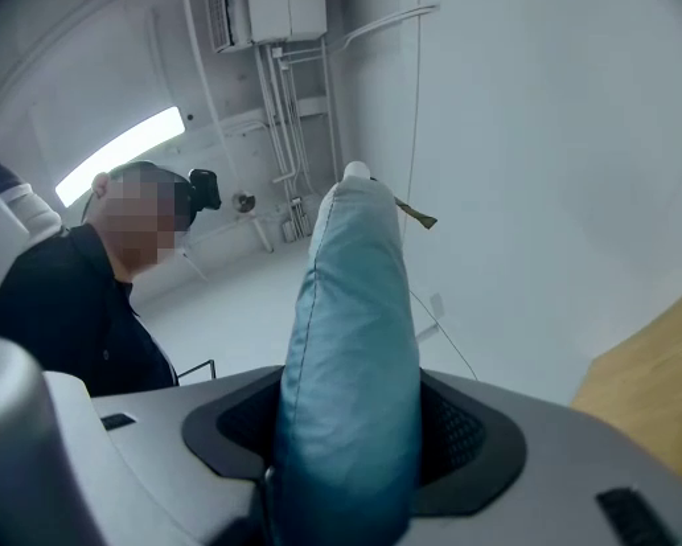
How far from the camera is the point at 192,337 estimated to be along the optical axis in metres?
1.569

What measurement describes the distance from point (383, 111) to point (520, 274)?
1.319 m

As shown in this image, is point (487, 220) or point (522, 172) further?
point (487, 220)

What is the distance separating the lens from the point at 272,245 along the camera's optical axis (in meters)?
2.233

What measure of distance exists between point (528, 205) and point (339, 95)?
1.700 metres

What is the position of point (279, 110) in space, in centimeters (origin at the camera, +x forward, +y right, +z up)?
(139.6, -54.4, 138.1)

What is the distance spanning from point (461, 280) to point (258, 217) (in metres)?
1.882

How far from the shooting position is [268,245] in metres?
2.133

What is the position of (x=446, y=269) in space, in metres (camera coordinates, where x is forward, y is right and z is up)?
(1.250, 0.713, 0.027)

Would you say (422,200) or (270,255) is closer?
(422,200)

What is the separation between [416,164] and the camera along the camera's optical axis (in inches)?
43.73

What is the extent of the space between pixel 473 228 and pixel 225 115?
7.276ft

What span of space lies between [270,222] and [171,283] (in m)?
1.362

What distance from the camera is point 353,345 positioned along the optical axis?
7.6cm

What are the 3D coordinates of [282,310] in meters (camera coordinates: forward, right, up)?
(1.675, -0.506, -0.317)

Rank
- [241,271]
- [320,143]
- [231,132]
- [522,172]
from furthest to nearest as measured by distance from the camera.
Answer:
1. [241,271]
2. [320,143]
3. [231,132]
4. [522,172]

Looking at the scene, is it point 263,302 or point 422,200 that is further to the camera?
point 263,302

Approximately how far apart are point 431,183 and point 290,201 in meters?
1.407

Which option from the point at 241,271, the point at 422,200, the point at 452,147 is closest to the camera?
the point at 452,147

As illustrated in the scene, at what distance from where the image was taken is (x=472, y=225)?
92.3 centimetres

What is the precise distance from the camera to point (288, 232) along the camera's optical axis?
2.176m

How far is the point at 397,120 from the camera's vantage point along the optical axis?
1.072 m

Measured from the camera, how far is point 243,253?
2.144 m
